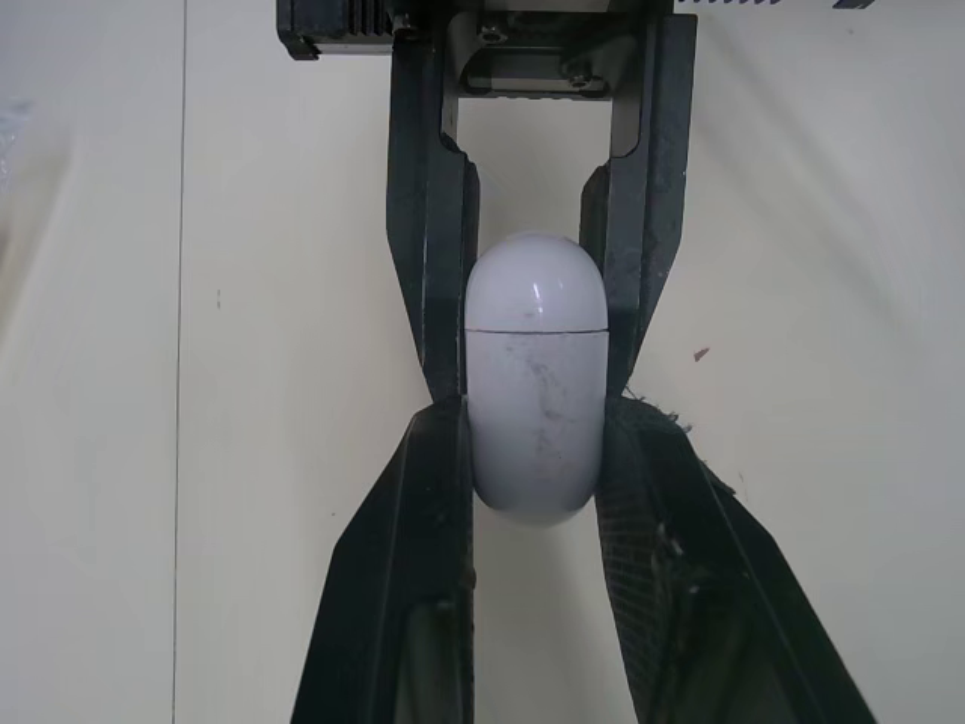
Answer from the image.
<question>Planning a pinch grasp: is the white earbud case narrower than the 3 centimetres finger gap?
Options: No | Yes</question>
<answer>Yes</answer>
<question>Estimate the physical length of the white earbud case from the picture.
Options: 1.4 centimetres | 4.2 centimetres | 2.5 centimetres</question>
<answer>4.2 centimetres</answer>
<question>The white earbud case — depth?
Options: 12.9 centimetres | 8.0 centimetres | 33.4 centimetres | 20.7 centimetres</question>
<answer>8.0 centimetres</answer>
